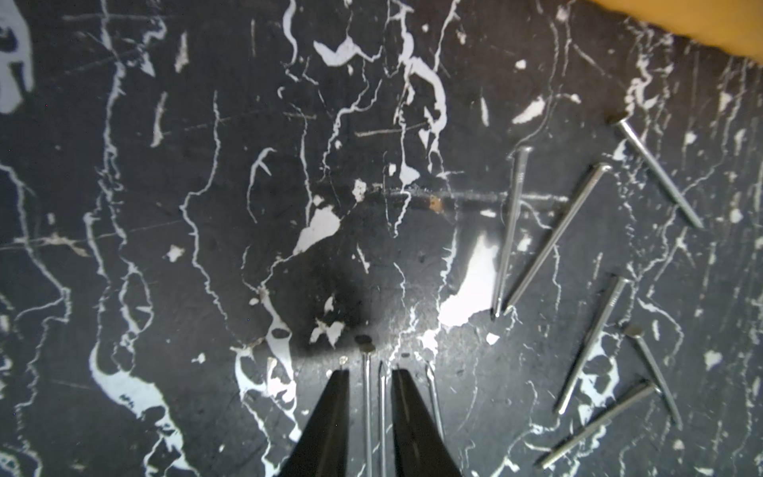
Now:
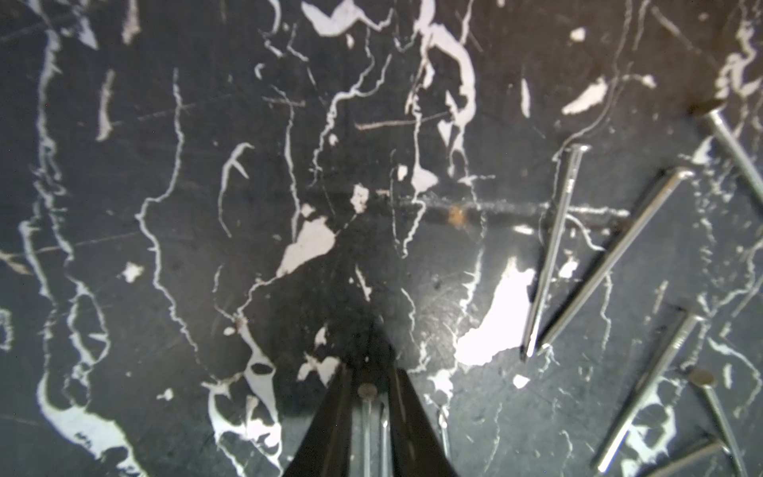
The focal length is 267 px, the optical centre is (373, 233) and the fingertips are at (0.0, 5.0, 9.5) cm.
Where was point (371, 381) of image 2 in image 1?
[371, 342]
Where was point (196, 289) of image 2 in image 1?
[227, 266]
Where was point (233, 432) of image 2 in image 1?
[256, 390]
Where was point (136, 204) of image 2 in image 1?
[180, 197]
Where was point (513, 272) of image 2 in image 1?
[482, 248]
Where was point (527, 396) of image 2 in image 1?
[498, 351]
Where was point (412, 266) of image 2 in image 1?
[401, 244]
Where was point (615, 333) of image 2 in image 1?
[565, 296]
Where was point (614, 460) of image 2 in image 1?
[571, 405]
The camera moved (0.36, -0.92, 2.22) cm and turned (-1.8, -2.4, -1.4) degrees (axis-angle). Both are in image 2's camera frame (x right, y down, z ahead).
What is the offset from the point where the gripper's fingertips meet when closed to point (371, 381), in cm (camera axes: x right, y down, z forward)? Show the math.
Match in image 1: (371, 342)
Lens distortion: small
Without the rotation = (371, 342) rotated by (1.8, 2.4, 1.4) degrees = (380, 332)
Parallax in y = 332 − 381 = -49 px
Pixels from centre = 332 − 233 = 99 px
Depth = (focal length × move down − pixels from centre × move ahead) ÷ parallax = (267 × (-0.92) − 99 × 2.22) ÷ (-49) = (-245.64 − 219.78) ÷ (-49) = -465.42 ÷ (-49) = 9.5 cm
Right of the camera ≈ -0.1 cm
Down from the camera ≈ 5.0 cm
From the fingertips = (right, down, depth) − fingertips = (-0.1, 5.0, 9.5) − (0.0, 5.0, 9.5) = (-0.1, 0.0, 0.0) cm
If I closed now, would that point be between the fingertips? yes
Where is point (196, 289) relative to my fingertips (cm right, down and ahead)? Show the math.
Match in image 1: (227, 266)
Lens distortion: small
Without the rotation = (227, 266) rotated by (1.8, 2.4, 1.4) degrees = (241, 254)
Parallax in x = 241 − 196 = 45 px
Pixels from centre = 241 − 373 = -132 px
Depth = (focal length × move right − pixels from centre × move ahead) ÷ parallax = (267 × 0.36 − (-132) × 2.22) ÷ 45 = (96.12 − (-293.04)) ÷ 45 = 389.16 ÷ 45 = 8.6 cm
Right of the camera = (x − centre x) × depth ÷ focal length = (196 − 373) × 8.6 ÷ 267 = -5.7 cm
Down from the camera = (y − centre y) × depth ÷ focal length = (289 − 233) × 8.6 ÷ 267 = 1.8 cm
From the fingertips = (right, down, depth) − fingertips = (-5.7, 1.8, 8.6) − (0.0, 5.0, 9.5) = (-5.7, -3.2, -0.9) cm
If I closed now, would that point be between the fingertips? no
